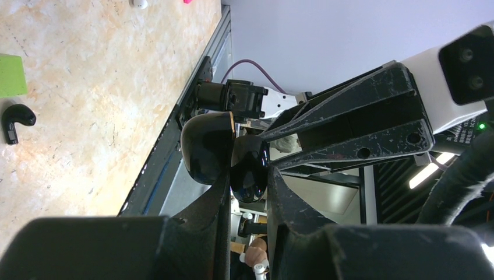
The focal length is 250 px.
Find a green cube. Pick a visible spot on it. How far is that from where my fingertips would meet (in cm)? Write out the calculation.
Where the fingertips would meet: at (251, 172), depth ≈ 14.9 cm
Green cube: at (13, 78), depth ≈ 16.2 cm
Forward = object depth - fingertip depth = 16.2 - 14.9 = 1.3 cm
Right of the fingertips ≈ -15.5 cm
Down from the fingertips ≈ -5.9 cm
Distance = √(forward² + right² + down²) = √(1.3² + (-15.5)² + (-5.9)²) = 16.6 cm
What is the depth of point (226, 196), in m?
0.104
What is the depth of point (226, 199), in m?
0.101
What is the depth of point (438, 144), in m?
0.225
